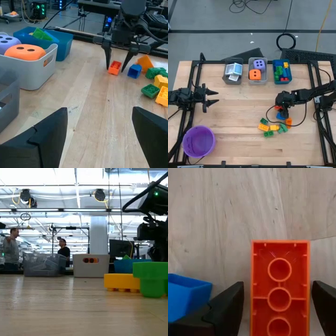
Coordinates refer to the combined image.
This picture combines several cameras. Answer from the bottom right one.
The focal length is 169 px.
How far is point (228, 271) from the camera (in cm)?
12.2
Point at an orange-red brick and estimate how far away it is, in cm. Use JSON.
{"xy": [280, 294], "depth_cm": 9.8}
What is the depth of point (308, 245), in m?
0.097
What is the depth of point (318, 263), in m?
0.118
